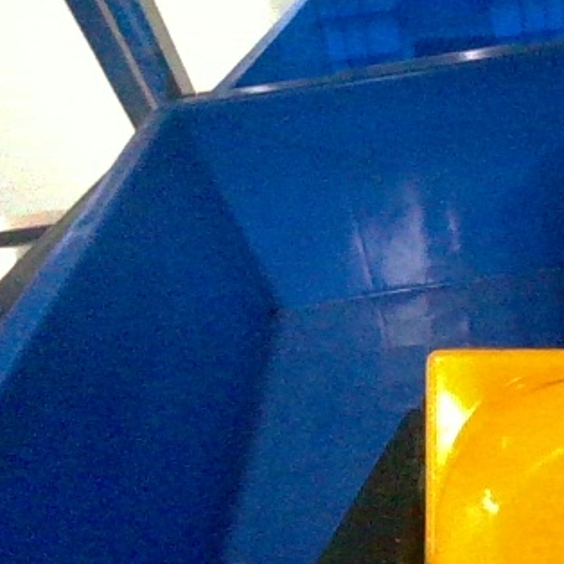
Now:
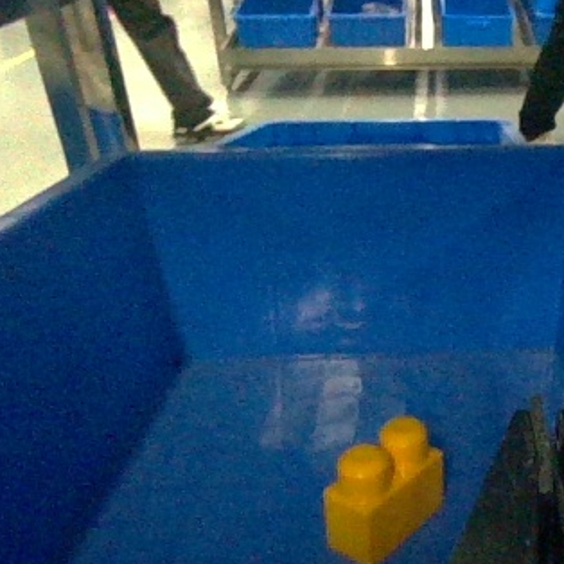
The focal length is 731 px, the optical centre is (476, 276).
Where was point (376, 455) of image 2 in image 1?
hidden
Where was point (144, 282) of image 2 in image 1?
[225, 245]
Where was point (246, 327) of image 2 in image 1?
[338, 269]
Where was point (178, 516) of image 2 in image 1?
[315, 503]
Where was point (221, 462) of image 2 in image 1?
[344, 433]
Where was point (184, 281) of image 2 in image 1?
[264, 231]
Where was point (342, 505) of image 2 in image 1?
hidden
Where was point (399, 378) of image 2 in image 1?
[509, 308]
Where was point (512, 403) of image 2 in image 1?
out of view
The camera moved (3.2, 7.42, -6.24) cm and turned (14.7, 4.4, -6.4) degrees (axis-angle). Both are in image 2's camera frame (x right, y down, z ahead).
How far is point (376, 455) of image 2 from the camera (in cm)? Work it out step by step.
Match in image 1: hidden, so can't triangulate
Depth by eye ≈ 37.1 cm
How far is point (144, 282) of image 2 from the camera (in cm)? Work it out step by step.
Match in image 1: (225, 245)
Lens distortion: small
With the camera's turn undone = (225, 245) rotated by (-14.7, -4.4, 6.4) degrees = (150, 404)
Disparity in y = 404 − 282 = 122 px
Pixels from centre = 404 − 276 = 128 px
Depth = (focal length × move down − pixels from centre × move ahead) ÷ disparity = (731 × 7.42 − 128 × (-6.24)) ÷ 122 = (5424.02 − (-798.72)) ÷ 122 = 6222.74 ÷ 122 = 51.0 cm
